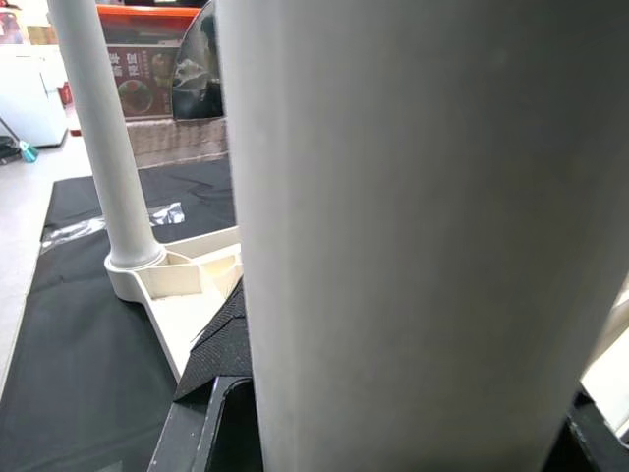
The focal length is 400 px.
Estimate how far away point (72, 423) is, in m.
0.26
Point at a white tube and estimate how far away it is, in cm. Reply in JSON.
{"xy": [136, 248], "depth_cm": 35.7}
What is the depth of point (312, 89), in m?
0.05
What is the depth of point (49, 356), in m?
0.31
